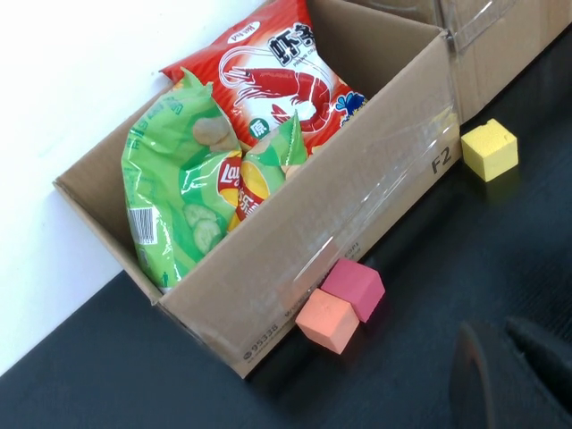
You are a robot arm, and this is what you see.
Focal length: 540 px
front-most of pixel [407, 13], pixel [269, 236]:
pixel [269, 236]
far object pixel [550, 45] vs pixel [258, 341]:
pixel [550, 45]
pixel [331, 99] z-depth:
51.5 cm
